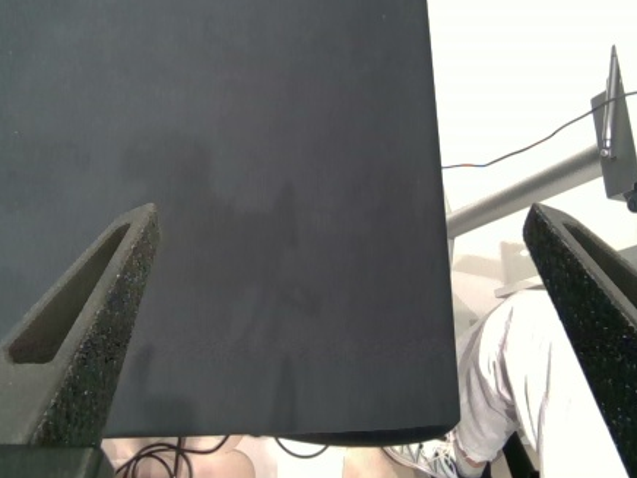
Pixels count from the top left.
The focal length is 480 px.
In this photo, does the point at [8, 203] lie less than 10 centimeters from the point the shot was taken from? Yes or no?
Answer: no
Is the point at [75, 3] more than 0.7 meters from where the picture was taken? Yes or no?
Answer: no
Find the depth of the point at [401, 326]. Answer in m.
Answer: approx. 0.401 meters
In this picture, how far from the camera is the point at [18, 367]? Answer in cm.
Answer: approx. 7.2 centimeters
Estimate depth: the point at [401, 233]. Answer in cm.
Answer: approx. 42.4 centimeters
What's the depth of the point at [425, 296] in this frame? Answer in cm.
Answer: approx. 41.7 centimeters
